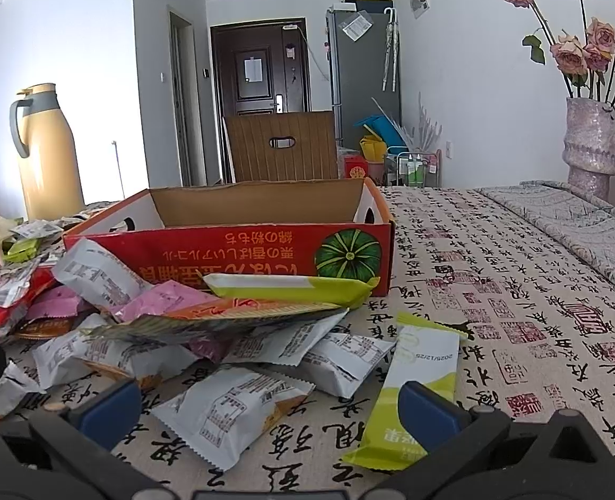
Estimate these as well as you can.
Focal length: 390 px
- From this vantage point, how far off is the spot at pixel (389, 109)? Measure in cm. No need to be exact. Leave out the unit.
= 301
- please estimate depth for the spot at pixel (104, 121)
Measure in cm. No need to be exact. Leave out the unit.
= 258
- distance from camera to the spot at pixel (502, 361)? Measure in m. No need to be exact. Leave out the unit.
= 0.25
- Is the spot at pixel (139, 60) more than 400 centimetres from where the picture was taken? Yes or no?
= no
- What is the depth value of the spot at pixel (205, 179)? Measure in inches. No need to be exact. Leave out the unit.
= 163
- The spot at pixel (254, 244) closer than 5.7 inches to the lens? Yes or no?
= no
